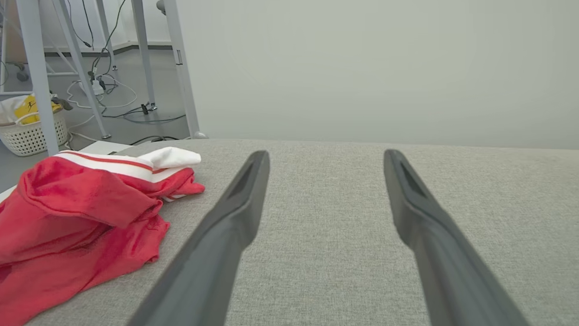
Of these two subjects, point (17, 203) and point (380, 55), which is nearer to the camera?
point (17, 203)

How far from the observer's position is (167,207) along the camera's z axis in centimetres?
33.9

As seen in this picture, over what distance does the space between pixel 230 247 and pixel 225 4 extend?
64.0 cm

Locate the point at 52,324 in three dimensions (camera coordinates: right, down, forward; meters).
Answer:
(-0.182, 0.124, 0.235)

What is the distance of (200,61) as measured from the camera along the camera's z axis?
2.208 ft

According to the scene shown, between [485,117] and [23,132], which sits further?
[23,132]

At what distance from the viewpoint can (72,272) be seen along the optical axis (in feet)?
0.81

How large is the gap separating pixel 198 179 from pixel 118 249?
0.13 meters

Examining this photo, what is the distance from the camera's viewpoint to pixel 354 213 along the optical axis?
0.31m

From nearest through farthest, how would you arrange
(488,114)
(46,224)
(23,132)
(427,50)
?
(46,224) < (427,50) < (488,114) < (23,132)

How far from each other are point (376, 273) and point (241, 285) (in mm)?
115

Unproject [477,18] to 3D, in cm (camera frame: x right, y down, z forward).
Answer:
(38.1, -29.2, 52.3)

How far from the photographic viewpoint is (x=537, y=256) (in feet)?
0.82

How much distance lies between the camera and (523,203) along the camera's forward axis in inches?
12.21

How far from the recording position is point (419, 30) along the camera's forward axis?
0.55m

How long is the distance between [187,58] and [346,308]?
641 millimetres

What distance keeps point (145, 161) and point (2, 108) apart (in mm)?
1458

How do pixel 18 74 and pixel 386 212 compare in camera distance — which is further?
pixel 18 74

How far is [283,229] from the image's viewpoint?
0.30 m

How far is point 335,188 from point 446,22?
1.495ft

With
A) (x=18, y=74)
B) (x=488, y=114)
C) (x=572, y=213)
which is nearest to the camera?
(x=572, y=213)

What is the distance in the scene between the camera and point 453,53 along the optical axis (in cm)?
56.7

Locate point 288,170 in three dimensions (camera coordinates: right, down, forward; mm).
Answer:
(-1, 9, 393)
